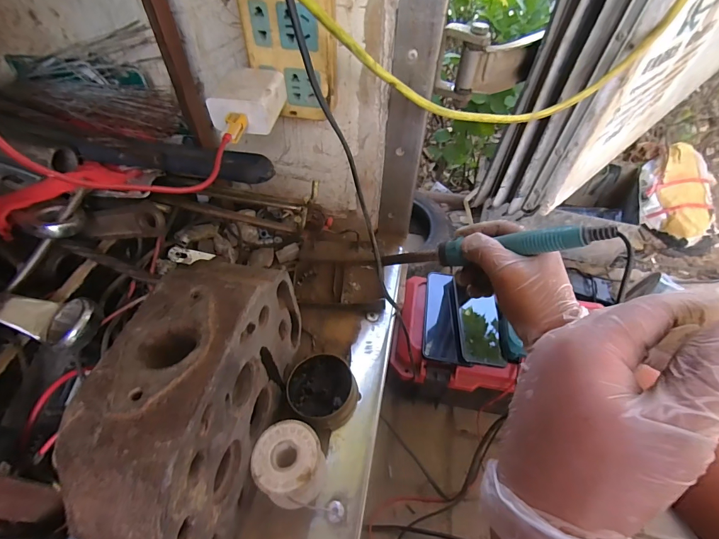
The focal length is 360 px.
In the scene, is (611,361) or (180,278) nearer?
(611,361)

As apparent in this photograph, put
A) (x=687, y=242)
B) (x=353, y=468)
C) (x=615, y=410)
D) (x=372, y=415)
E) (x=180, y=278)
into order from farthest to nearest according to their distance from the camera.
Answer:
(x=687, y=242), (x=372, y=415), (x=353, y=468), (x=180, y=278), (x=615, y=410)

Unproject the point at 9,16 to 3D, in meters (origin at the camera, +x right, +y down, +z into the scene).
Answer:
(-0.369, -0.267, 0.381)

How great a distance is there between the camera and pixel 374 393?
14.90 inches

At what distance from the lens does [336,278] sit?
44.6 cm

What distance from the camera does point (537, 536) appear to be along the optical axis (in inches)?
5.76

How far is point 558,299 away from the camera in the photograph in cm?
28.3

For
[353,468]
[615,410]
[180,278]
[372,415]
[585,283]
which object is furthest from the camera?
[585,283]

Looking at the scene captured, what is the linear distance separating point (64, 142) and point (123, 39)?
12.3 cm

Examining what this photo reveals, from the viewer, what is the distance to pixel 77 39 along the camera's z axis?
1.268ft

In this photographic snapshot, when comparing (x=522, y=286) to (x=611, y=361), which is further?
(x=522, y=286)

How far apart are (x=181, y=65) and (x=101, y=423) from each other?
1.028ft

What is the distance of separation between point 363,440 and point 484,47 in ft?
1.351

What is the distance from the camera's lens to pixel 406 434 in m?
0.655

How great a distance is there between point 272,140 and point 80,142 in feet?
0.616

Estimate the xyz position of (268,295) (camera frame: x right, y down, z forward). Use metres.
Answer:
(-0.071, 0.020, 0.282)

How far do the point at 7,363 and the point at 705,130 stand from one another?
71.78 inches

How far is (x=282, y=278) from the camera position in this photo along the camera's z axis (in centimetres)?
30.6

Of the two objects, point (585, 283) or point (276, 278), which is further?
point (585, 283)

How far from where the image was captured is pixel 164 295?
255 mm

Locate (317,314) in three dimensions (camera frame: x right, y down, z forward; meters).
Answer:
(-0.050, 0.053, 0.428)

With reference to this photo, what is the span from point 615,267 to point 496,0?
2.276ft

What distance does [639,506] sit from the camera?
0.136 meters
